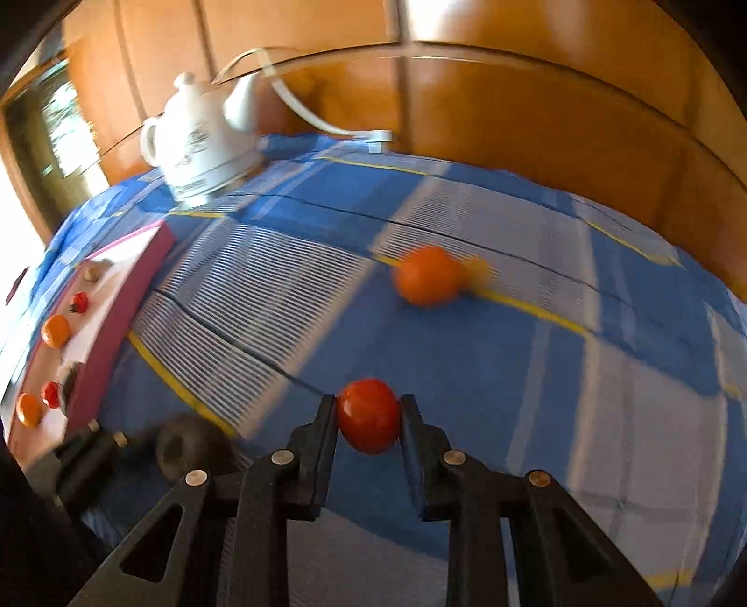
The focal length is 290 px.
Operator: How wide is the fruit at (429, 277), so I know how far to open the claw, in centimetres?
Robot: 3.8cm
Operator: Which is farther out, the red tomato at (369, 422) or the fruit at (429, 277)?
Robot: the fruit
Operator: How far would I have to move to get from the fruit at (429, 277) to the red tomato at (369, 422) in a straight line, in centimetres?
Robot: 9.1cm
